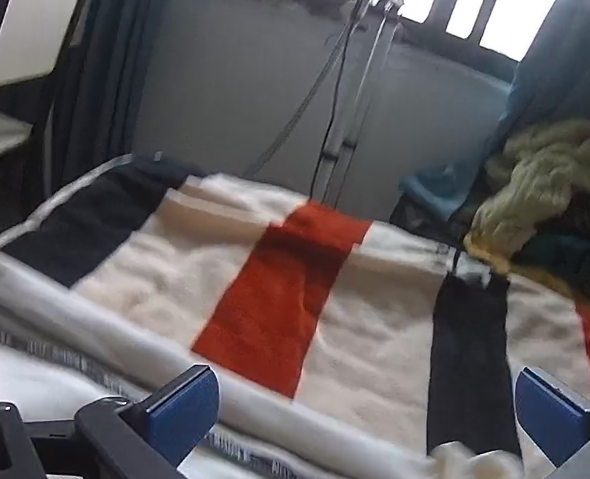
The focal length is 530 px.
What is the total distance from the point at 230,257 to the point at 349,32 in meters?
1.096

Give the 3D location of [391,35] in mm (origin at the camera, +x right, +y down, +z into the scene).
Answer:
(284, -633, 1547)

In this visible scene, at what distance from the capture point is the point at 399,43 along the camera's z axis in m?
1.618

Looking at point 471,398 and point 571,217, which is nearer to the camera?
point 471,398

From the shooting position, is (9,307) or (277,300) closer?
(9,307)

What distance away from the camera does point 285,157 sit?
174.6 cm

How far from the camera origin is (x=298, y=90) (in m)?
1.690

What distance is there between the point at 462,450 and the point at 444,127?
1394 mm

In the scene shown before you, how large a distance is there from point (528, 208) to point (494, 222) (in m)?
0.099

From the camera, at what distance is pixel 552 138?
4.665ft

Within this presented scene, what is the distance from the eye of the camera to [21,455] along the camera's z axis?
7.6 centimetres

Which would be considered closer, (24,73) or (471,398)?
(471,398)

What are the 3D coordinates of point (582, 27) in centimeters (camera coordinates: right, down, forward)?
(87.0, -67.2, 138.4)

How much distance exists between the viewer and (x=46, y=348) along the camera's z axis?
32.1 cm

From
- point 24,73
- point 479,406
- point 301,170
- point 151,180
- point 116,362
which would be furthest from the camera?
point 301,170

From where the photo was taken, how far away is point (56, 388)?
0.905 feet

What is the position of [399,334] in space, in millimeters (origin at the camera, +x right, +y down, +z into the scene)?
(111, 102, 555)

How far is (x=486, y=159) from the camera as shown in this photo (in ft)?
5.050

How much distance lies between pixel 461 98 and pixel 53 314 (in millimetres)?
1534

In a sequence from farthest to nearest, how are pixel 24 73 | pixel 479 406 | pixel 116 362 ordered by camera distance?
pixel 24 73 > pixel 479 406 > pixel 116 362

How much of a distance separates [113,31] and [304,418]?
64.60 inches

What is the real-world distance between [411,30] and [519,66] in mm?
403

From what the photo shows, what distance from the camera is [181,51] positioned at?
172.5 centimetres
